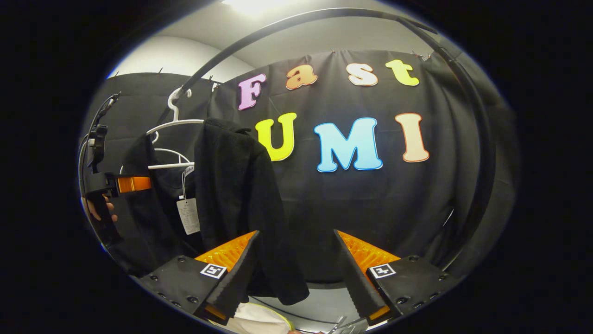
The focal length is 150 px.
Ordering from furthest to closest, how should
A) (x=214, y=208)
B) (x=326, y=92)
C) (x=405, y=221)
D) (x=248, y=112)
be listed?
1. (x=248, y=112)
2. (x=326, y=92)
3. (x=405, y=221)
4. (x=214, y=208)

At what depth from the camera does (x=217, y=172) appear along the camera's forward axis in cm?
24.4

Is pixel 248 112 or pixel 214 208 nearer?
pixel 214 208

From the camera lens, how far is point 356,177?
0.69m

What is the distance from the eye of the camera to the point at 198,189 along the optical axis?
0.23m

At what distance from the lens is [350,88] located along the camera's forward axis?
2.228 feet

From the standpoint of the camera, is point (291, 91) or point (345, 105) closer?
point (345, 105)

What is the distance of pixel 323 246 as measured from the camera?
77.3cm

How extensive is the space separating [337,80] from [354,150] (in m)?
0.50

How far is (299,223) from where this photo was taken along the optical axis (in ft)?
2.69

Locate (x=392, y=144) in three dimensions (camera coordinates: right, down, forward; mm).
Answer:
(467, -149, 612)

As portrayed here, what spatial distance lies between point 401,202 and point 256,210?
705 millimetres

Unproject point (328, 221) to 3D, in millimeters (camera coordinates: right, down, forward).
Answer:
(166, 319, 755)

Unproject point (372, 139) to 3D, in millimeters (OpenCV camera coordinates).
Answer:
(367, -173, 653)

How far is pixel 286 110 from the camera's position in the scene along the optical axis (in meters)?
0.83

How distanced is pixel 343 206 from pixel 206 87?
1690 millimetres

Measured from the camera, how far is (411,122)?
0.55m

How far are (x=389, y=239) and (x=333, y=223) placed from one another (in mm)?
367

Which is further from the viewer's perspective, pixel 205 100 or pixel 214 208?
pixel 205 100

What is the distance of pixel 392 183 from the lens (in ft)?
2.04

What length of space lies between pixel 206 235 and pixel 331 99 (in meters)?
0.87

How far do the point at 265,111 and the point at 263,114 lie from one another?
28 mm

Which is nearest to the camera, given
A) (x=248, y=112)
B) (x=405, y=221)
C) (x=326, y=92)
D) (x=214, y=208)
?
(x=214, y=208)
